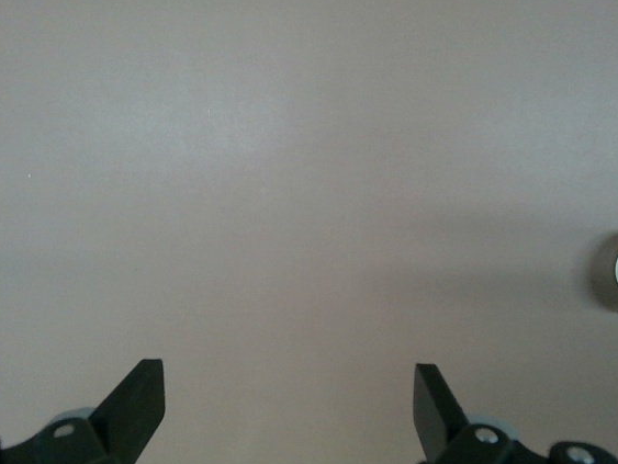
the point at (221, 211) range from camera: 24.3 in
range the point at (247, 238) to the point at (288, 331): 5.9 in
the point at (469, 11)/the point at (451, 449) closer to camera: the point at (451, 449)
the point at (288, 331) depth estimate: 25.0 in
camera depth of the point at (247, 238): 24.4 in
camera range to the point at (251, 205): 24.1 in
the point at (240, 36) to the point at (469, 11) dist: 12.2 in
